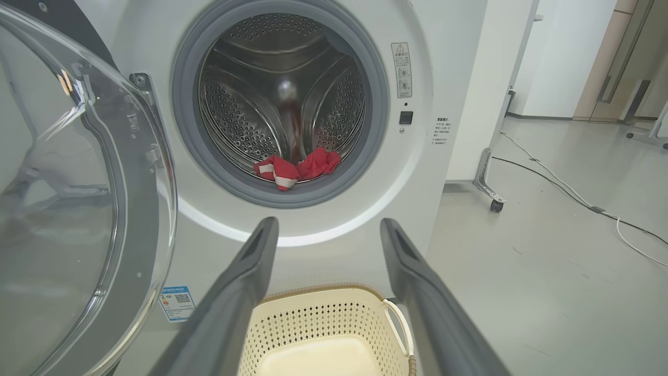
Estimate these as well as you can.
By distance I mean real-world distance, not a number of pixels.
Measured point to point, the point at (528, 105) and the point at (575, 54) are 64 cm apart.
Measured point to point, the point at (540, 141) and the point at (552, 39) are 131 cm apart.
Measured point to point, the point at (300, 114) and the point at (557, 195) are 129 cm apart.
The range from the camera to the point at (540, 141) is 204 cm.
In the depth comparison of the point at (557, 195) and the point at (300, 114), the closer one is the point at (300, 114).
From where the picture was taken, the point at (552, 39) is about 247 cm away.
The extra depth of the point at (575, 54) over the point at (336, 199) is 206 cm.
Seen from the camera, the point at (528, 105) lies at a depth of 281 cm.
